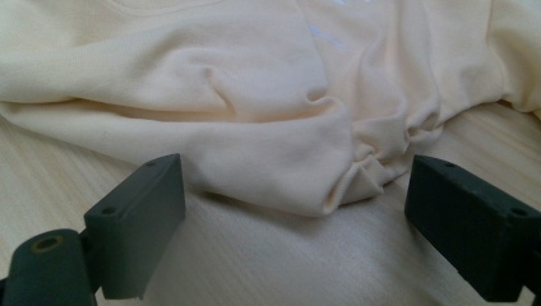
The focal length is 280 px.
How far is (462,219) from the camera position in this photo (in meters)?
0.07

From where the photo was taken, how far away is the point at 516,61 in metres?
0.11

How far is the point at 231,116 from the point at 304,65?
42 millimetres

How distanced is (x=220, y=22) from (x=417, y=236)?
0.12 meters

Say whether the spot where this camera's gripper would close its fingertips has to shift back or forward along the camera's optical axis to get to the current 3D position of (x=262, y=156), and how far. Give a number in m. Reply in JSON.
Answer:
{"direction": "back", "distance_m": 0.025}

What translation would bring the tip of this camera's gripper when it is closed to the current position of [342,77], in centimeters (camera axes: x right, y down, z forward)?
(2.4, -4.3, 1.4)

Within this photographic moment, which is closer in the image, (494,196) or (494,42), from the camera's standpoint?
(494,196)

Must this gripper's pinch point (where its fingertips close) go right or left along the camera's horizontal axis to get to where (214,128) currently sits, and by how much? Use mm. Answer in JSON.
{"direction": "left", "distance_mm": 27}

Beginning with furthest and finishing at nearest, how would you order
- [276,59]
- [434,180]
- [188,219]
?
[276,59], [188,219], [434,180]

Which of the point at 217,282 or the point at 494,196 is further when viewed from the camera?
the point at 217,282

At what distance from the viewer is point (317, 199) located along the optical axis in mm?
83

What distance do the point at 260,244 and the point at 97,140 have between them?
0.229 ft

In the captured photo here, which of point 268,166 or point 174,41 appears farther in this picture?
point 174,41

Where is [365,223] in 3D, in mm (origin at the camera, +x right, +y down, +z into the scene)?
(34, 25, 98)

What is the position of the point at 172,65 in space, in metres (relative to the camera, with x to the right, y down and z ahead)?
(-0.038, -0.035, 0.108)

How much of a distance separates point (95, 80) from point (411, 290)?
12.9 centimetres

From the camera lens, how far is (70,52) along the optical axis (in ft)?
0.34

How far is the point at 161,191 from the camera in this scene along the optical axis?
0.236 ft

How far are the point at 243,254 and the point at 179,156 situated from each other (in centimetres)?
3.9

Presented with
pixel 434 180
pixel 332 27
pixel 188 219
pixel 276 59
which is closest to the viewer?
pixel 434 180

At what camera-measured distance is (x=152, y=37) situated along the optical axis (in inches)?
4.33

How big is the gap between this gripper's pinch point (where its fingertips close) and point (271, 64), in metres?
0.05

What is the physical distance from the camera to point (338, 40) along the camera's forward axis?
0.457ft

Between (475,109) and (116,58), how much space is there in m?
0.15

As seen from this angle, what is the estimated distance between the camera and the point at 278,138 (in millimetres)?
88

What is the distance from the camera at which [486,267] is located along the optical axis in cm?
6.2

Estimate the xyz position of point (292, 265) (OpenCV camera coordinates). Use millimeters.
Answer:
(8, 37, 91)
